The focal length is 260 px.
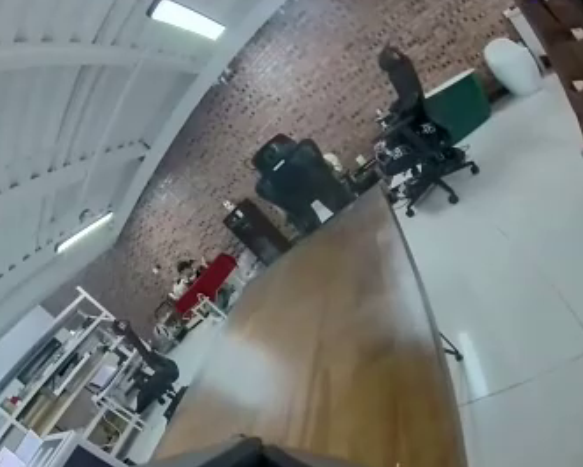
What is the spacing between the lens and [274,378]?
33.7 centimetres

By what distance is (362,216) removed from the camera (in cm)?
62.3

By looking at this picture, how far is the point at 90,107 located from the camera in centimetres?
218.6

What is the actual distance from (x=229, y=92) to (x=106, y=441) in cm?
468.0

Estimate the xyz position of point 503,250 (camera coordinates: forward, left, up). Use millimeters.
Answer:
(1089, -972, -24)

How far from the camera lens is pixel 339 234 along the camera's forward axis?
2.104 feet

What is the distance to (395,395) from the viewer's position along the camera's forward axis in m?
0.194

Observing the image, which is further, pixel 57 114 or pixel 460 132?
pixel 460 132

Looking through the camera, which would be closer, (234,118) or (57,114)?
(57,114)

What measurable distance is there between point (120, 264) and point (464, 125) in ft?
19.550

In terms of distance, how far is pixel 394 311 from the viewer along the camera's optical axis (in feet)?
0.950

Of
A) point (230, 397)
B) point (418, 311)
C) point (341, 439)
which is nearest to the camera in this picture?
point (341, 439)

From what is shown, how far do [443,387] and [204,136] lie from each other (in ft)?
12.556

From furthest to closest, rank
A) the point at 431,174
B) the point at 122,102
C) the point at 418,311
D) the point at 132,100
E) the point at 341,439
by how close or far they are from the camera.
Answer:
the point at 132,100, the point at 122,102, the point at 431,174, the point at 418,311, the point at 341,439

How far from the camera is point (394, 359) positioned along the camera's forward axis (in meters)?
0.232

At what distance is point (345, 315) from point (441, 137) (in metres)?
1.799

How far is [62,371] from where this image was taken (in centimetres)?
226.9

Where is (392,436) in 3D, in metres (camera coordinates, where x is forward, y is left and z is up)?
(0.162, -0.085, -0.151)

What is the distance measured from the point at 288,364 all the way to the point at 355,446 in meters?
0.184

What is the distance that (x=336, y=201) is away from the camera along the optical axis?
1.816 m

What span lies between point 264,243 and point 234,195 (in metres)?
0.829

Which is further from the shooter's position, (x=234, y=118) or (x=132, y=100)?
(x=234, y=118)

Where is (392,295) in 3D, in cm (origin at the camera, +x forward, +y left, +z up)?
(31.6, -12.6, -7.2)
